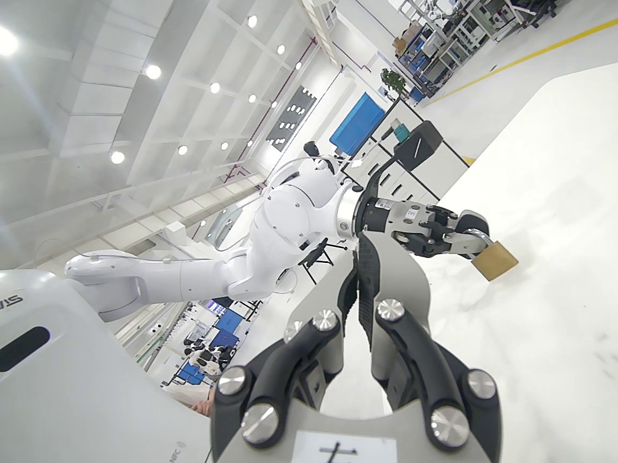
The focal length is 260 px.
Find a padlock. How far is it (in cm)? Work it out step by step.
Position in the image: (495, 259)
Edges: (473, 264), (496, 241)
Size in the image = sqrt((496 - 473)^2 + (264 - 241)^2) = 33 px
True size: about 3.8 cm
Depth = focal length * true size / size in the image = 260 * 3.8 / 33 = 29.9 cm
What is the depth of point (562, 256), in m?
0.25
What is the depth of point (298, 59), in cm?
542.6
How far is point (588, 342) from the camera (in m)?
0.19
